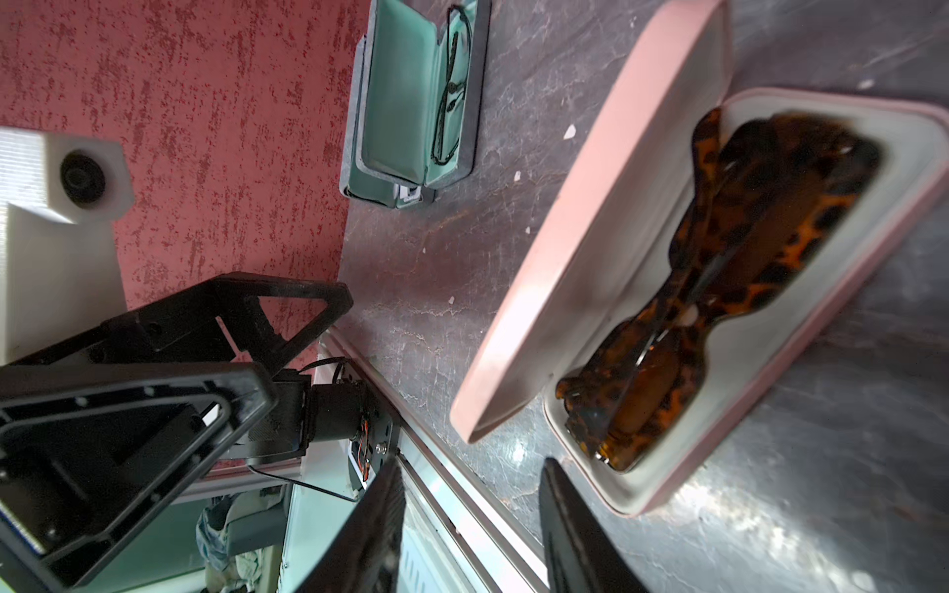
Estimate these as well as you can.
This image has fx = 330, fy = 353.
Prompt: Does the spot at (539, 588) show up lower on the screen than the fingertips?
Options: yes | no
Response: yes

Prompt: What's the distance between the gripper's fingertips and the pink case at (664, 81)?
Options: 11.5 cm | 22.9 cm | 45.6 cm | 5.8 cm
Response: 11.5 cm

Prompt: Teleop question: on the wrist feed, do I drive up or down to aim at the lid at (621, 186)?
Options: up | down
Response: up

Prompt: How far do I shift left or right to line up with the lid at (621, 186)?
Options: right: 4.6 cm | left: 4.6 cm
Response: right: 4.6 cm

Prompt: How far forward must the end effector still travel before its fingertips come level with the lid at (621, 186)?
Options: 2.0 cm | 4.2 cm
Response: 4.2 cm

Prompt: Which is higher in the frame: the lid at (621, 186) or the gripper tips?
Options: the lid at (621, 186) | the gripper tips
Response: the lid at (621, 186)

